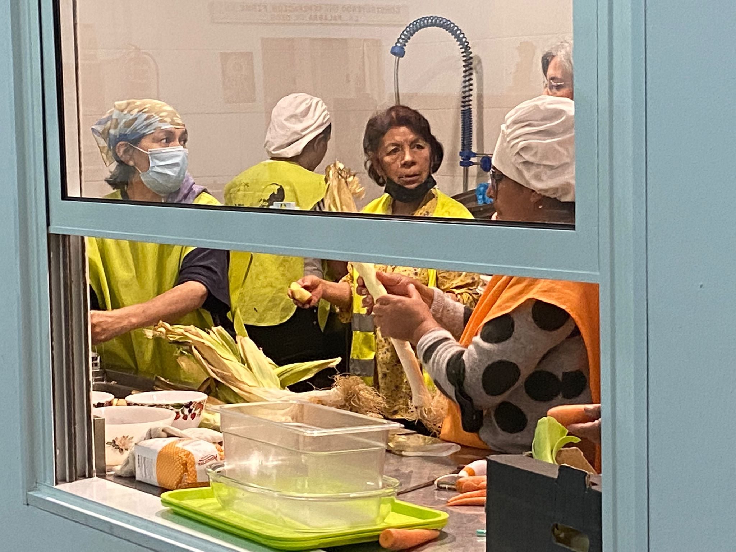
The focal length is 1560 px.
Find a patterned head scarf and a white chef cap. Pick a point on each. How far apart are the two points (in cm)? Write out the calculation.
Patterned head scarf: pixel (132, 124), depth ≈ 432.1 cm
White chef cap: pixel (539, 146), depth ≈ 347.3 cm
Gap in the image plane ≈ 104.1 cm
Depth gap = 432.1 − 347.3 = 84.8 cm
Straight-line distance = √(gap in the image plane² + depth gap²) = √(104.1² + 84.8²) = 134.3 cm
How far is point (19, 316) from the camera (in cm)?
448.4
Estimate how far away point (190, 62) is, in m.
4.132
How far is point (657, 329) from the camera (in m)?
3.284
